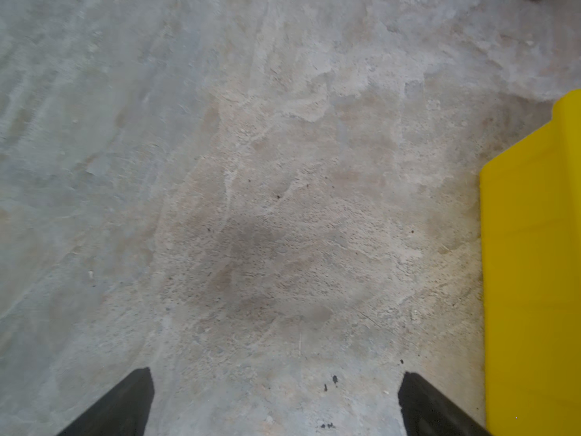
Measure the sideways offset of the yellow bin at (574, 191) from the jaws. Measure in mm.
Right: 159 millimetres
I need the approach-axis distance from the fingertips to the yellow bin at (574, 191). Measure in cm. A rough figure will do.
About 7 centimetres
